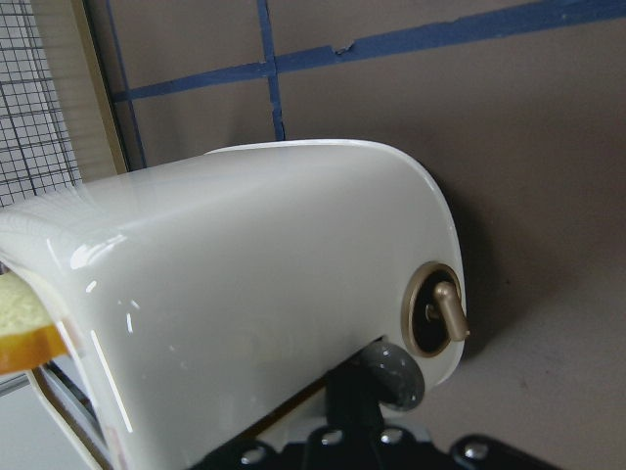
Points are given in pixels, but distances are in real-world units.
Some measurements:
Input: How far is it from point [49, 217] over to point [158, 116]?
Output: About 11.5 inches, straight-line.
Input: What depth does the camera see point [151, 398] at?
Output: I'd say 4.8 inches.
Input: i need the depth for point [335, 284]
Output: About 6.3 inches.
